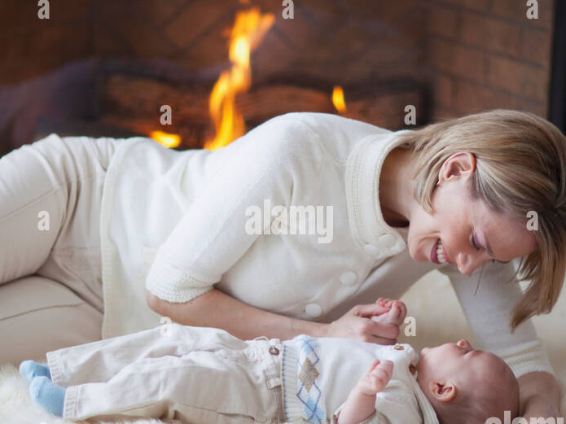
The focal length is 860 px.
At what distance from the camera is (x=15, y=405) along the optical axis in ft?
3.98

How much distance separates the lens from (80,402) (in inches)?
45.2

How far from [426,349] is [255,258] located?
0.31 metres

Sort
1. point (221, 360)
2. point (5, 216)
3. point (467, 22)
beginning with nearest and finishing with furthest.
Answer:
point (221, 360) → point (5, 216) → point (467, 22)

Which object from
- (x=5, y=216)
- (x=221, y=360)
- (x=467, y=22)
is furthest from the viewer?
(x=467, y=22)

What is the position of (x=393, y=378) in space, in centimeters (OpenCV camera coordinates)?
(15, 23, 119)

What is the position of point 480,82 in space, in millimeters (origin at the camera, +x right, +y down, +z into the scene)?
(583, -380, 2564)

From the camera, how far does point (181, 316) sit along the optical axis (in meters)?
1.36

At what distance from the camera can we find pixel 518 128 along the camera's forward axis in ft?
4.02

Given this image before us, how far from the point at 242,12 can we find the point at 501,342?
151 cm

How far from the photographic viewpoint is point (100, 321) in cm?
152

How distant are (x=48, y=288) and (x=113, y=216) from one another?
17 centimetres

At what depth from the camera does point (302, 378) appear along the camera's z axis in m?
1.21

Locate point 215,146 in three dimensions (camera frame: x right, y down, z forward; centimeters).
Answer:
(-20, -19, 261)

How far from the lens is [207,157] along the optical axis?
5.12 ft

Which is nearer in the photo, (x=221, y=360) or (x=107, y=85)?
(x=221, y=360)

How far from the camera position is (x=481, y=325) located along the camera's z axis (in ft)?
4.62

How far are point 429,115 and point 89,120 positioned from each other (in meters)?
1.01

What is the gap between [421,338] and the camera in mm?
1722

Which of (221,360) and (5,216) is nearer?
(221,360)

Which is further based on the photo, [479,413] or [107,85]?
[107,85]

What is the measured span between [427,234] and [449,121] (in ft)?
0.72

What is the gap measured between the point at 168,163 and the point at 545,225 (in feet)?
2.27
